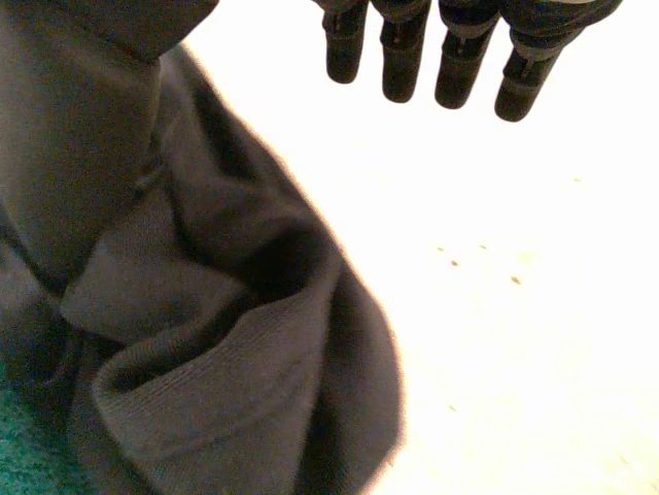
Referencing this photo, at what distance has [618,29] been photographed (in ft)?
1.650

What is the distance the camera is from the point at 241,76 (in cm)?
55.1

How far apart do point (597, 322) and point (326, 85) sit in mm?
440

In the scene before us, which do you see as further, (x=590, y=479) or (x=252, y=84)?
(x=252, y=84)

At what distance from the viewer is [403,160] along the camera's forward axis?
0.513m

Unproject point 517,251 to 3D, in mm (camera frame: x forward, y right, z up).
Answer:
(485, 230, -8)

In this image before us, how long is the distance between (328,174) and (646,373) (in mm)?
433

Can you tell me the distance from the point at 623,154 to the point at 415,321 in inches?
12.66

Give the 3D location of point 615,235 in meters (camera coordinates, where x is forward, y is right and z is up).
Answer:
(0.474, 0.341, 0.010)

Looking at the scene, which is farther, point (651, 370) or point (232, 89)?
point (232, 89)

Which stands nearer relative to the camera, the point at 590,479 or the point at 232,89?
the point at 590,479

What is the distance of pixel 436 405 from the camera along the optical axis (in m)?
0.475

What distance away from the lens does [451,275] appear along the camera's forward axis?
19.30 inches

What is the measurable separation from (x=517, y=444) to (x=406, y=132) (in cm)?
39.4

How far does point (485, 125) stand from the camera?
507 millimetres

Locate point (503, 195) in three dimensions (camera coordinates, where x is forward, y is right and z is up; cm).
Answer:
(49.4, 21.6, 5.9)

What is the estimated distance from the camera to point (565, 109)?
0.498 meters

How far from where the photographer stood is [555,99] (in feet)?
1.642

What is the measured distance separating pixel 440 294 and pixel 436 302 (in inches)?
0.44

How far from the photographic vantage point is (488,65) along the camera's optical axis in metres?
0.515

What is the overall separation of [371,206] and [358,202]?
1.6cm
